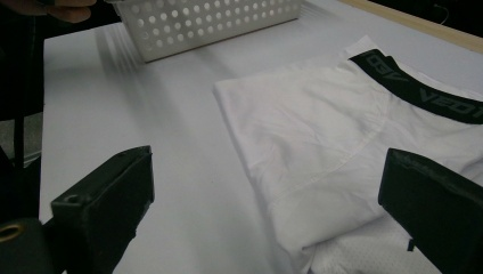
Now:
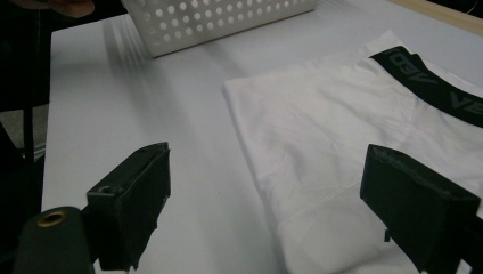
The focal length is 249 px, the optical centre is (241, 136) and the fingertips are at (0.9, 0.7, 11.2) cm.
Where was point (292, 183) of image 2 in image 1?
[279, 169]
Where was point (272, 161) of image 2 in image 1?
[261, 151]
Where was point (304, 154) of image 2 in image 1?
[291, 145]
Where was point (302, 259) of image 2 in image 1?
[291, 232]
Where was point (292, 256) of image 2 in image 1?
[281, 230]
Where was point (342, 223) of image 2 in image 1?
[325, 200]
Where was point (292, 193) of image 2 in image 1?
[280, 178]
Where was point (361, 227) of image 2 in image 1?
[343, 203]
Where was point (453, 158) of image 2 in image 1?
[423, 143]
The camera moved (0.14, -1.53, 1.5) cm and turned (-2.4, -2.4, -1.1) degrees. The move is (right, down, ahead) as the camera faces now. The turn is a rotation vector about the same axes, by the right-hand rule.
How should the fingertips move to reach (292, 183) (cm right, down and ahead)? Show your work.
Match in image 1: (279, 169)
Lens distortion: small
Corrected for the turn = (279, 169) rotated by (2.4, 2.4, 1.1) degrees = (289, 159)
Shift in y = 159 - 183 = -24 px
Pixels from centre = 159 - 136 = 23 px
Depth = (focal length * move down - pixels from centre * move ahead) / shift = (249 * (-1.53) - 23 * 1.5) / (-24) = (-380.97 - 34.5) / (-24) = -415.47 / (-24) = 17.3 cm
Right of the camera = (x - centre x) * depth / focal length = (292 - 241) * 17.3 / 249 = 3.5 cm
Down from the camera = (y - centre y) * depth / focal length = (183 - 136) * 17.3 / 249 = 3.3 cm
Offset = (right, down, depth) - fingertips = (3.5, 3.3, 17.3) - (0.9, 0.7, 11.2) = (2.6, 2.6, 6.1) cm
Between the fingers? no
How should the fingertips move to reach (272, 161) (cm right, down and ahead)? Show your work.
Match in image 1: (261, 151)
Lens distortion: small
Corrected for the turn = (261, 151) rotated by (2.4, 2.4, 1.1) degrees = (271, 141)
Shift in y = 141 - 161 = -20 px
Pixels from centre = 141 - 136 = 5 px
Depth = (focal length * move down - pixels from centre * move ahead) / shift = (249 * (-1.53) - 5 * 1.5) / (-20) = (-380.97 - 7.5) / (-20) = -388.47 / (-20) = 19.4 cm
Right of the camera = (x - centre x) * depth / focal length = (272 - 241) * 19.4 / 249 = 2.4 cm
Down from the camera = (y - centre y) * depth / focal length = (161 - 136) * 19.4 / 249 = 1.9 cm
Offset = (right, down, depth) - fingertips = (2.4, 1.9, 19.4) - (0.9, 0.7, 11.2) = (1.5, 1.2, 8.2) cm
Between the fingers? no
